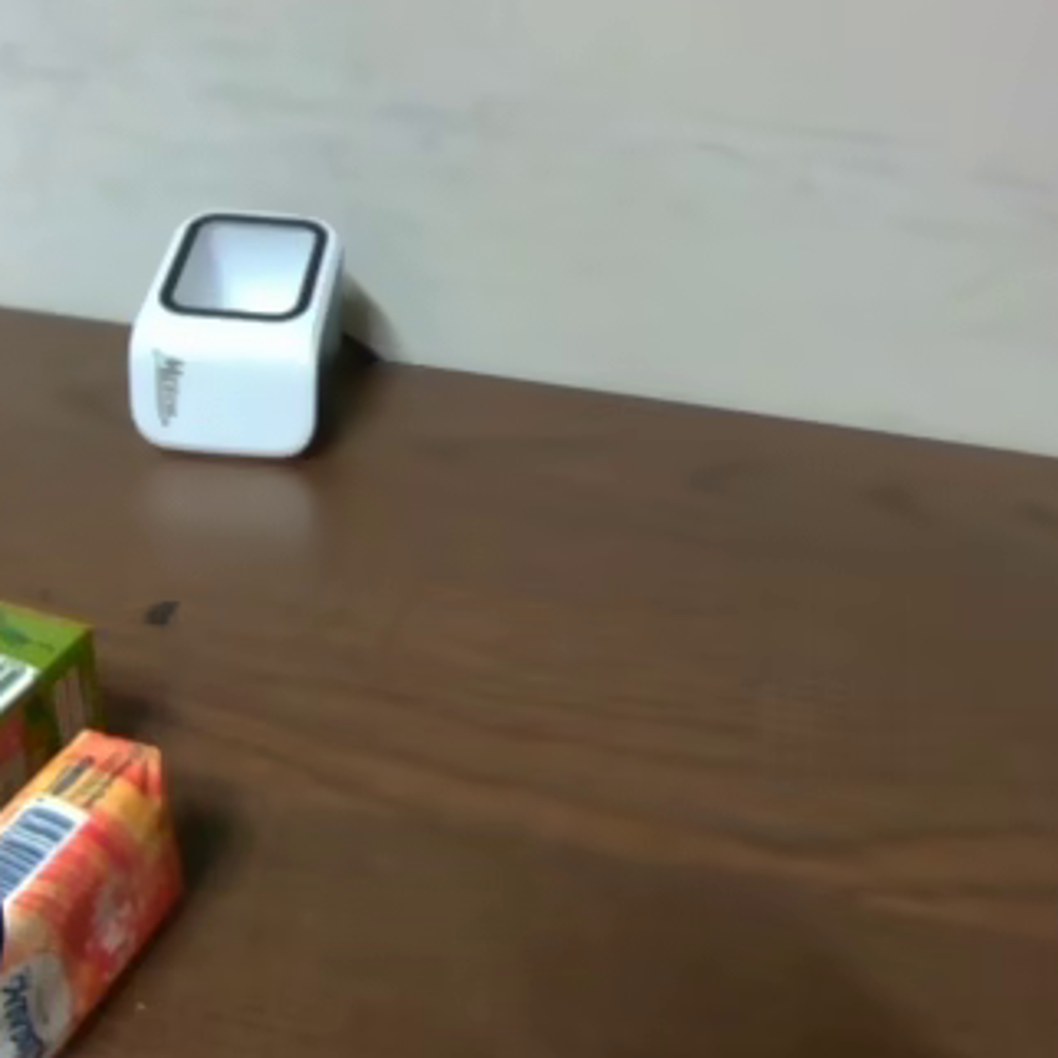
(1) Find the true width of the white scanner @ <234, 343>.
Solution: Maybe 9cm.
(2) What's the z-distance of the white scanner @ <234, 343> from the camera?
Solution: Looks like 48cm.
